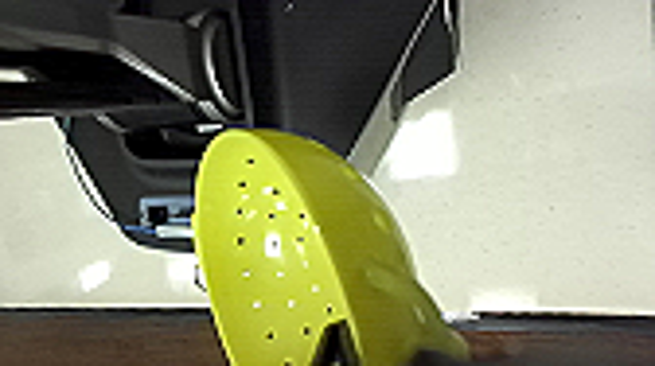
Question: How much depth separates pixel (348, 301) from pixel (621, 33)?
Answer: roughly 0.447 m

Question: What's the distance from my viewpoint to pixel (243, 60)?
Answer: roughly 0.393 m

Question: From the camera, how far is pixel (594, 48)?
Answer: roughly 0.587 m

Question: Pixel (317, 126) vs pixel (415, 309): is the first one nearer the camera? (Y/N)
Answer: N

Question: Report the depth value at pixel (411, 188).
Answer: roughly 0.723 m

